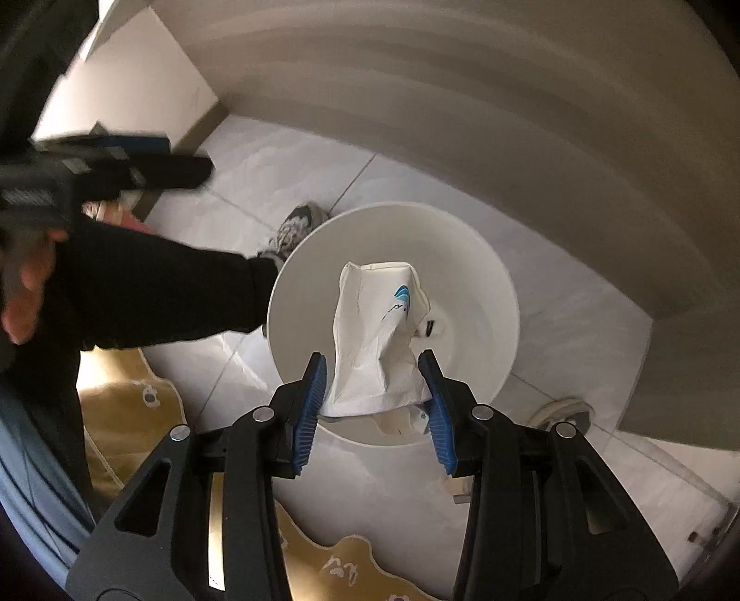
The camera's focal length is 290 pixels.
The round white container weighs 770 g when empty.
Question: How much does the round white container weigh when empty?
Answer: The round white container weighs 770 g when empty.

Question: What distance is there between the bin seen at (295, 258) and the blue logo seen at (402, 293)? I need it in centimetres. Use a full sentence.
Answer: The bin seen at (295, 258) and the blue logo seen at (402, 293) sit about 19.3 centimetres from each other.

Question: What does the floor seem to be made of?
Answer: Glossy tiles

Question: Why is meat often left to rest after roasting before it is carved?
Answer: Resting helps the meat hold on to its juices when it is cut.

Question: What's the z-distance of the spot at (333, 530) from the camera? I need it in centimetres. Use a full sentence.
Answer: The camera sees the spot at (333, 530) at a depth of 42.0 centimetres.

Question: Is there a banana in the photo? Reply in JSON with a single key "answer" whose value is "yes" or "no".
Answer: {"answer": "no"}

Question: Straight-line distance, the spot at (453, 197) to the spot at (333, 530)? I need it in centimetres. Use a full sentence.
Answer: The distance separating the spot at (453, 197) and the spot at (333, 530) is roughly 73.2 centimetres.

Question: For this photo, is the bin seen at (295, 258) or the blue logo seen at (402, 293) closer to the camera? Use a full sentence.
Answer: When the bin seen at (295, 258) and the blue logo seen at (402, 293) are compared by distance to the camera, the closer is the blue logo.

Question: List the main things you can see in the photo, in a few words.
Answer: Round bin, crumpled packet, black grippers, shoes, yellow mat, tiled floor

